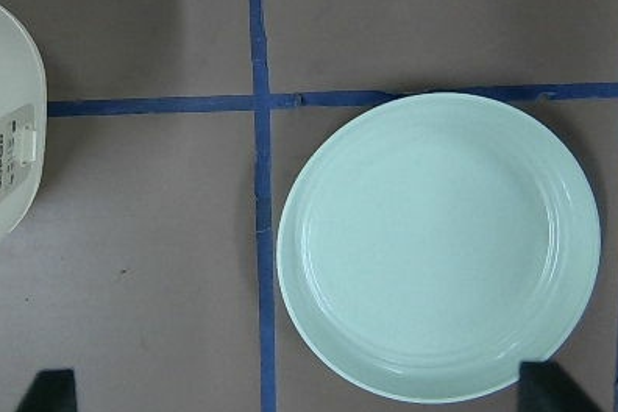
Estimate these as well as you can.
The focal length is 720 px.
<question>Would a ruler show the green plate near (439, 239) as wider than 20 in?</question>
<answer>No</answer>
